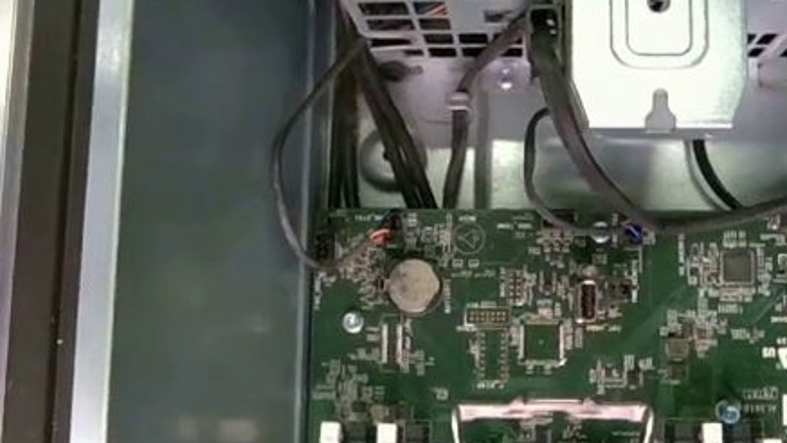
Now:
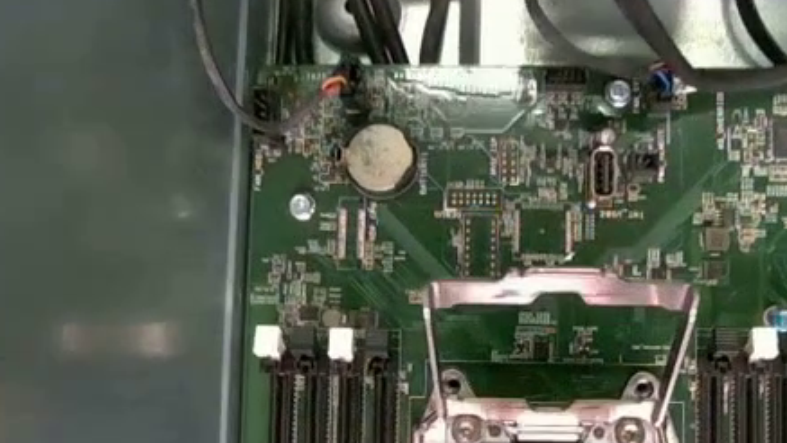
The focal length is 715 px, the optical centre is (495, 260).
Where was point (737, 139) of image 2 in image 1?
[695, 267]
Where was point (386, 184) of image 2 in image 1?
[419, 306]
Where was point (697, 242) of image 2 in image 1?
[664, 349]
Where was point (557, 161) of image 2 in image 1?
[552, 285]
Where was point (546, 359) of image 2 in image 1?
[545, 442]
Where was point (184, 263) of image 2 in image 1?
[270, 380]
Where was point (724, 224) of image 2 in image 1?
[684, 335]
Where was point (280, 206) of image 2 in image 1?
[335, 321]
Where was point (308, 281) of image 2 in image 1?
[358, 381]
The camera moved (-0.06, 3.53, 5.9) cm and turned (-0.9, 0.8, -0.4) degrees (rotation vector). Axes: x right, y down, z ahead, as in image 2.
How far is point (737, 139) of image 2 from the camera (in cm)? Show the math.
Same point in image 1: (695, 267)
Lens distortion: small
Corrected for the turn = (695, 267) rotated by (0.9, -0.8, 0.4) degrees = (684, 257)
Disparity in y = 257 - 139 = 118 px
Pixels from centre = 257 - 260 = -3 px
Depth = (focal length · move down - pixels from centre · move ahead) / disparity = (715 · 3.53 - (-3) · 5.9) / 118 = (2523.95 - (-17.7)) / 118 = 2541.65 / 118 = 21.5 cm
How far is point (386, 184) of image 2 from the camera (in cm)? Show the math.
Same point in image 1: (419, 306)
Lens distortion: small
Corrected for the turn = (419, 306) rotated by (0.9, -0.8, 0.4) degrees = (409, 294)
Disparity in y = 294 - 184 = 110 px
Pixels from centre = 294 - 260 = 34 px
Depth = (focal length · move down - pixels from centre · move ahead) / disparity = (715 · 3.53 - 34 · 5.9) / 110 = (2523.95 - 200.6) / 110 = 2323.35 / 110 = 21.1 cm
